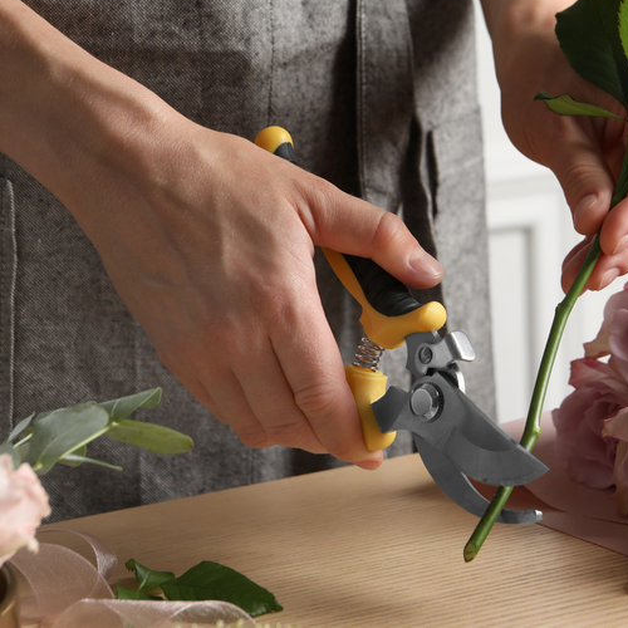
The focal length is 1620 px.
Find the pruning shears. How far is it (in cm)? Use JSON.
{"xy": [432, 383], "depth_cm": 69.9}
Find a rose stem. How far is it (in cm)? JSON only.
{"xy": [558, 330], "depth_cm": 71.9}
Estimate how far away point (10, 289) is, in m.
0.882
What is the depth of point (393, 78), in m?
0.958
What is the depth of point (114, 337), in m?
0.906
